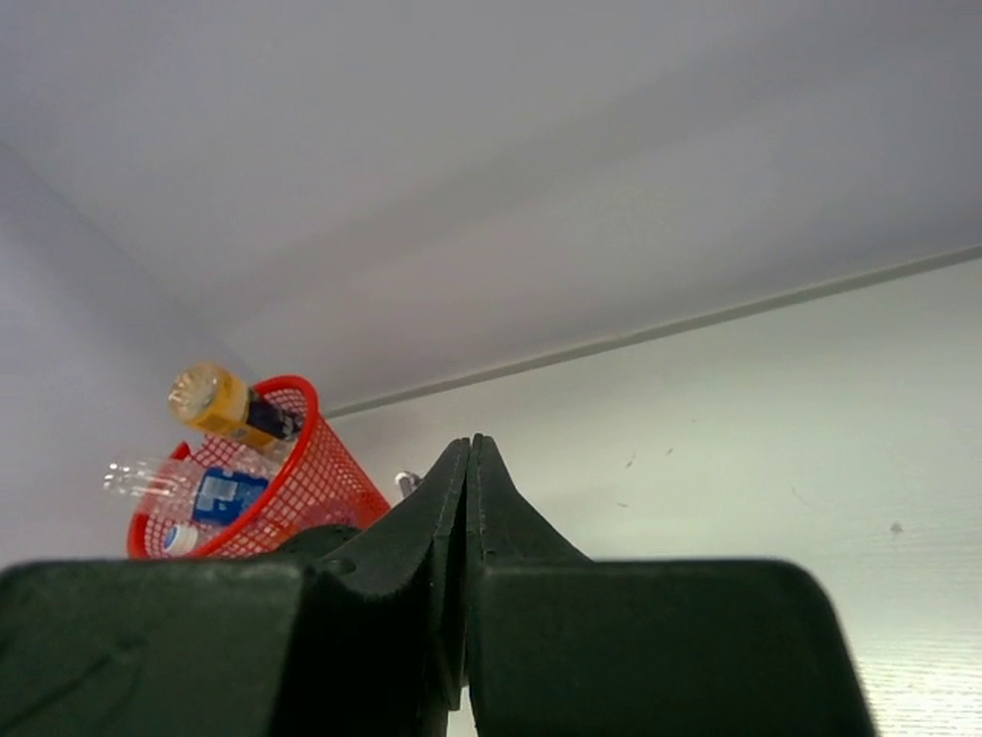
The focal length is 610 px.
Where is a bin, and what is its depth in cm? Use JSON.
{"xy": [315, 484], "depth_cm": 62.2}
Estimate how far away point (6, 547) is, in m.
0.713
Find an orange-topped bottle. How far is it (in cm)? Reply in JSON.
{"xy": [215, 399], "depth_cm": 57.5}
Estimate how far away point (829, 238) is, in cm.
67.7
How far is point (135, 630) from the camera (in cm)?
3.2
